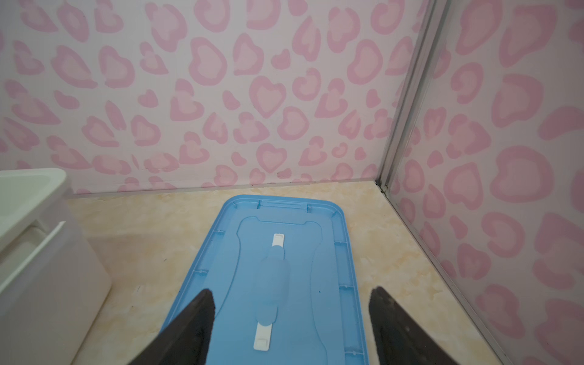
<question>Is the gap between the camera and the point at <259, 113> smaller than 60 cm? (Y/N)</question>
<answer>Y</answer>
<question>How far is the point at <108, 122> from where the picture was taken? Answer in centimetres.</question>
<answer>41.0 cm</answer>
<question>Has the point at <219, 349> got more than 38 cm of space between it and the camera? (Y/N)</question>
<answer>N</answer>
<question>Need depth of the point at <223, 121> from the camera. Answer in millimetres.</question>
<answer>434 mm</answer>
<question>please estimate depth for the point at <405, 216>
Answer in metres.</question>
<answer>0.488 m</answer>
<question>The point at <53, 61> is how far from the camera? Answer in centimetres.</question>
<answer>34.9 cm</answer>
